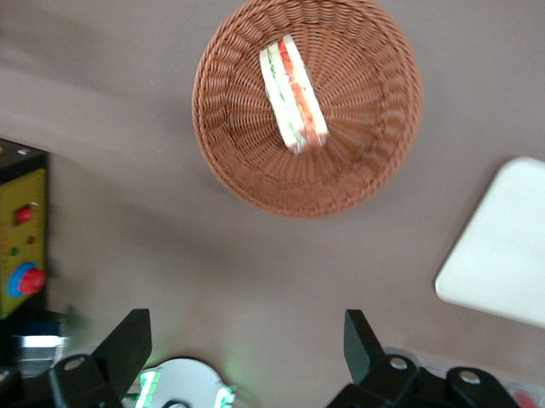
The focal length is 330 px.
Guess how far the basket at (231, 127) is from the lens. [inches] It's about 19.0 inches away.
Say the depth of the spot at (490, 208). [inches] 20.6 inches, roughly.
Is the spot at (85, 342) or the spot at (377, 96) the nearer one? The spot at (377, 96), I think.
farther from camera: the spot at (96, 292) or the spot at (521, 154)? That would be the spot at (96, 292).
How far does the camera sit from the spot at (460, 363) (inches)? Looks like 25.9 inches.
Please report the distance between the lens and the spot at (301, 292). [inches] Looks like 23.8 inches.
